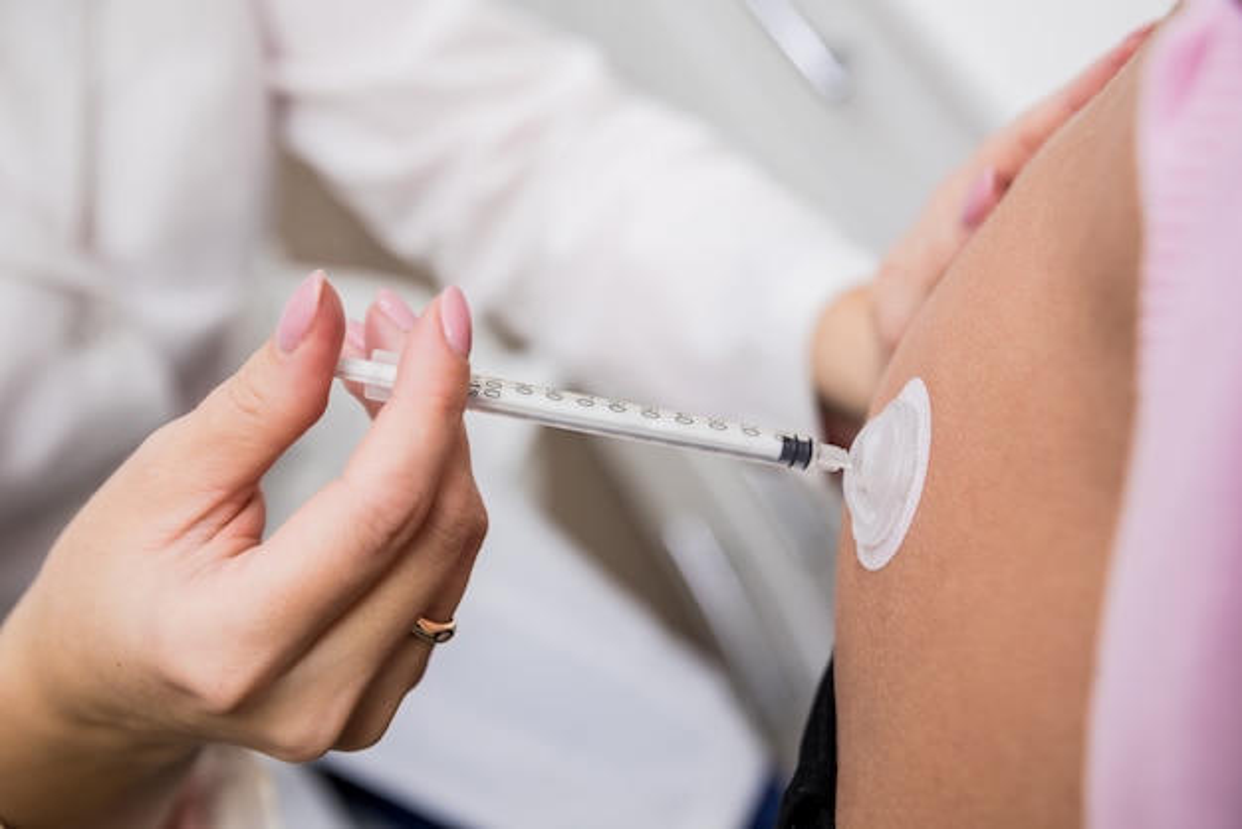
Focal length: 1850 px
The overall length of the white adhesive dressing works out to 3.9 cm.
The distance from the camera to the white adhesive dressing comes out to 36.6 cm.
